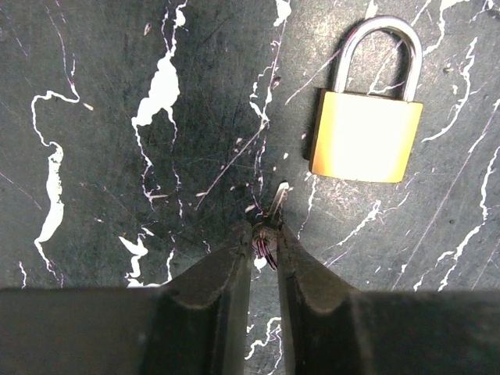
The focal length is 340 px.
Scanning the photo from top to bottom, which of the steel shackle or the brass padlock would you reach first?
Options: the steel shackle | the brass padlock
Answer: the steel shackle
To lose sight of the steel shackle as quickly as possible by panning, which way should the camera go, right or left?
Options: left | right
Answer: left
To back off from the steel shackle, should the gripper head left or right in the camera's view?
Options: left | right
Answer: left
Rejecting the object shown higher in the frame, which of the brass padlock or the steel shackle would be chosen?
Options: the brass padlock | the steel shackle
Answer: the brass padlock
